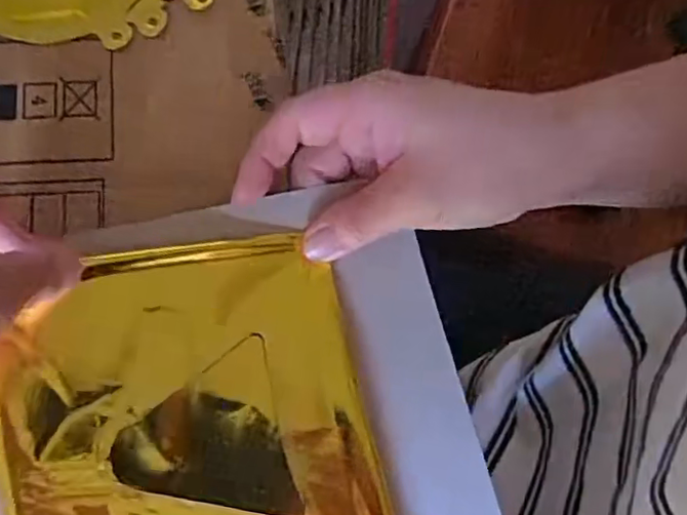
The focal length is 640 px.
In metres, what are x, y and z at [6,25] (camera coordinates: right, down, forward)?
(-0.160, -0.111, 0.292)

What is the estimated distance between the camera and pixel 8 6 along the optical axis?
0.295m

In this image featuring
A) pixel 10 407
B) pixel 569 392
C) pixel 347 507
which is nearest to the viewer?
pixel 10 407

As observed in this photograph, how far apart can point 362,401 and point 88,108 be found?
0.606ft

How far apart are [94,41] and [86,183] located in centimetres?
7.2

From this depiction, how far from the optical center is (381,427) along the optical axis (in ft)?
0.913

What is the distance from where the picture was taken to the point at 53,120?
285 mm

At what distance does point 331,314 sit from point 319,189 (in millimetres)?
56

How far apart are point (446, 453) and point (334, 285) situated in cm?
8.7

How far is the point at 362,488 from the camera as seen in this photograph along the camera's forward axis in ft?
0.864

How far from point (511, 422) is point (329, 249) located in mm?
163

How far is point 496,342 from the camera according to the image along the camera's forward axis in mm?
471

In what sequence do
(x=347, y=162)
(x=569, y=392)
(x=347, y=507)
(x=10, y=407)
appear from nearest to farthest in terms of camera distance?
(x=10, y=407) < (x=347, y=507) < (x=347, y=162) < (x=569, y=392)

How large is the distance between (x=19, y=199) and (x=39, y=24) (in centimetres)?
9.0

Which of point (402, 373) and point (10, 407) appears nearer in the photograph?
point (10, 407)

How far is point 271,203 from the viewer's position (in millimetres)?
284

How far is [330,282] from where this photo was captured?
0.934 ft

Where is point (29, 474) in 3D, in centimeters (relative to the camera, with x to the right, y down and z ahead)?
(-11.9, 8.2, 22.4)

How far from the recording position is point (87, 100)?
29.2cm

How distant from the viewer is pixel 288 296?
27.9 centimetres

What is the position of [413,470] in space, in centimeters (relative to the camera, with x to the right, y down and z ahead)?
(2.9, 9.1, 27.3)

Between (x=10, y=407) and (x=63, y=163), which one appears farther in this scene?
(x=63, y=163)

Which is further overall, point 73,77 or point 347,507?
point 73,77
